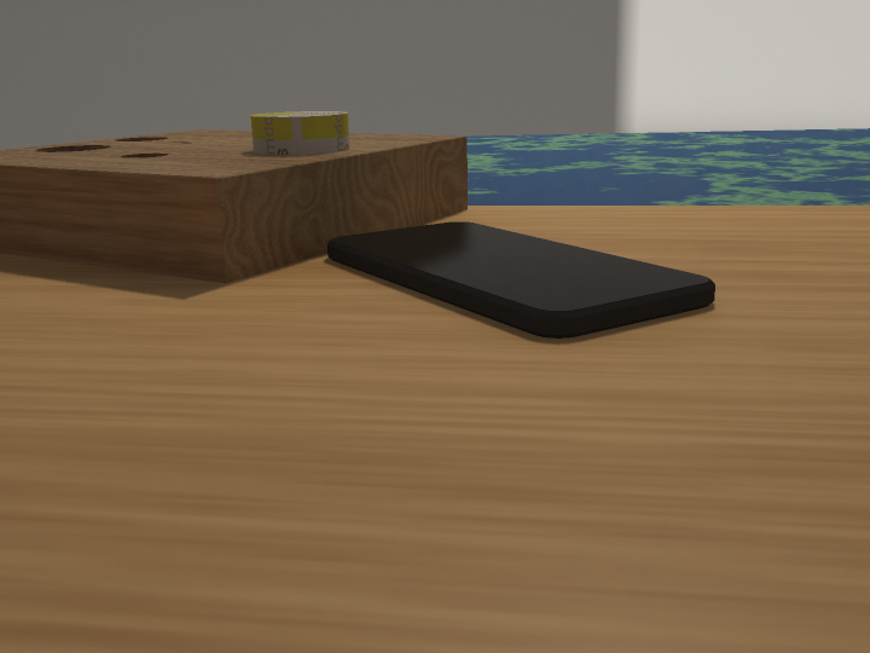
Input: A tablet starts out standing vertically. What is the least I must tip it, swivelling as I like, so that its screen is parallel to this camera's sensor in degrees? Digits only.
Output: 16
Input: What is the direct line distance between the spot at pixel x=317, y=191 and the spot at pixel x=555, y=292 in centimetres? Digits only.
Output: 13.9
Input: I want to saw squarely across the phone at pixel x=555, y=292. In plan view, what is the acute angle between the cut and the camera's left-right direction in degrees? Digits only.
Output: 32
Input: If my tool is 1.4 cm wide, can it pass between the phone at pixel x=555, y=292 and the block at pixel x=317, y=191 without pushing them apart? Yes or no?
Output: no
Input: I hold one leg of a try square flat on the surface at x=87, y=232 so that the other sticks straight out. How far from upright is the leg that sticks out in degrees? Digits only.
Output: 90
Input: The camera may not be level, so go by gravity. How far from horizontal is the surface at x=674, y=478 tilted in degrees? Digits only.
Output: 0
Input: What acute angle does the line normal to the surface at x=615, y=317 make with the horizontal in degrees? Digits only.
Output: 1
